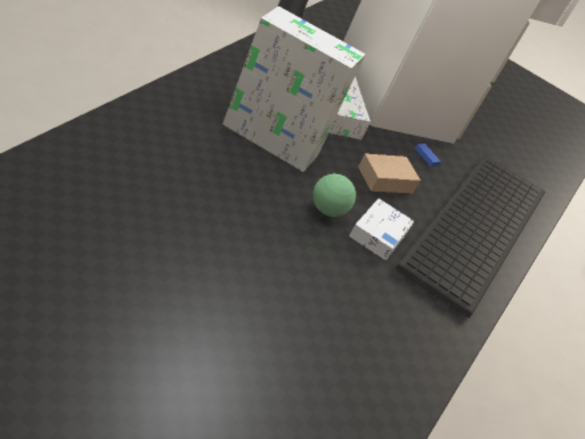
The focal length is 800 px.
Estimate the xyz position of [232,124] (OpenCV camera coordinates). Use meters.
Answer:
(-0.102, -0.160, 1.346)

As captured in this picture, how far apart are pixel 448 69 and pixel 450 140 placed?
165 millimetres

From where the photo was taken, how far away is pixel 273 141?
1329 millimetres

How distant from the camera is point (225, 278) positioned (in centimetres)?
109.5

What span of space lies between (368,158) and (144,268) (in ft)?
1.59

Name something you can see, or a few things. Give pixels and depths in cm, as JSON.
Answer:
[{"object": "box", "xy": [388, 173], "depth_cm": 136.1}]

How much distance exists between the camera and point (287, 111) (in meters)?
1.29

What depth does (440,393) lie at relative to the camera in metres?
1.08

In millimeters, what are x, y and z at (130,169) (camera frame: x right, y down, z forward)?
(-242, -75, 1190)

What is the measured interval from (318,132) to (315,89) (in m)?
0.07

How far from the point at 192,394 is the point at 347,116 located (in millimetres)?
659

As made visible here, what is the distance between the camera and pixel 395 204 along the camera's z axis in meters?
1.36

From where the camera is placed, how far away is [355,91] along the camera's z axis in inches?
59.18

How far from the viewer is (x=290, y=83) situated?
126.0 centimetres

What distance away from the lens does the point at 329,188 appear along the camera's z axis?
1.23m
